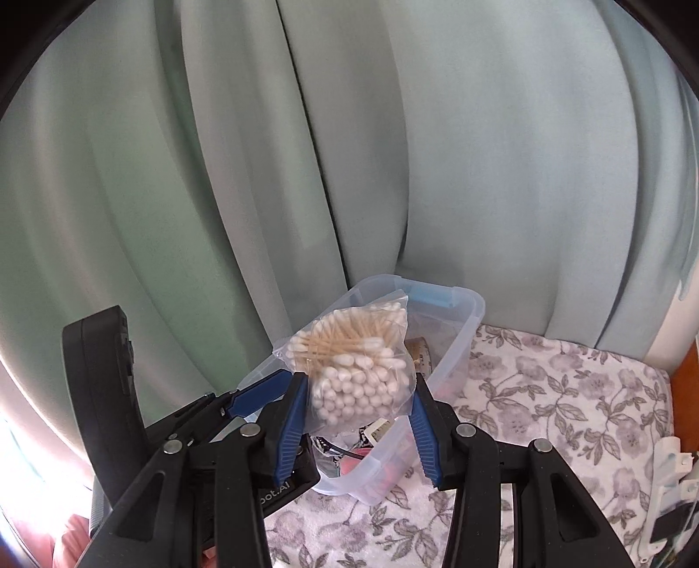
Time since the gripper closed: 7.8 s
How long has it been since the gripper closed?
7.8 s

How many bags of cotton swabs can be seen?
There is one bag of cotton swabs.

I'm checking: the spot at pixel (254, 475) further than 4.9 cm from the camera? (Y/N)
Y

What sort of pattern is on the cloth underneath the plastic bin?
Grey flowers and leaves

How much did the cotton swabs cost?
Can't tell from the photo

